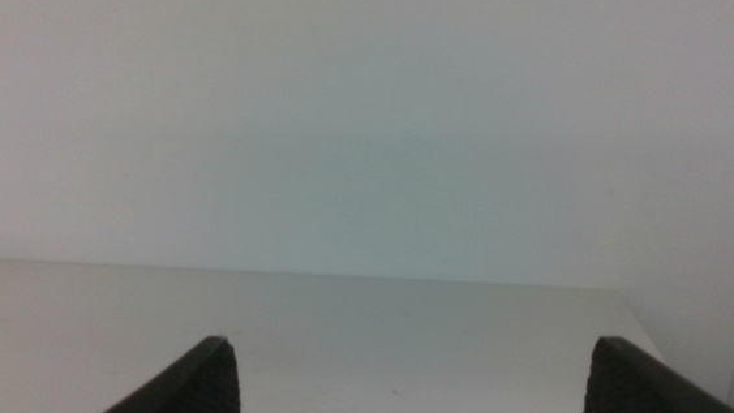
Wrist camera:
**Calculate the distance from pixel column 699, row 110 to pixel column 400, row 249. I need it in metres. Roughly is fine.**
0.34 metres.

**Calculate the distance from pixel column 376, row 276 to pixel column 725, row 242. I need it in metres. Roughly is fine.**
0.38 metres.

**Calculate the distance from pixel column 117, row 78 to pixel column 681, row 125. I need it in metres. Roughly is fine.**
0.59 metres.

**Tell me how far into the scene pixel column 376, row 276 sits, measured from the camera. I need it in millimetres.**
670 millimetres.

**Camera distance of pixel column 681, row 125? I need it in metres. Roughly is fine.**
0.60 metres.

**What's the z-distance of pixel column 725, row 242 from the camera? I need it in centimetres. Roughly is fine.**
63 centimetres.

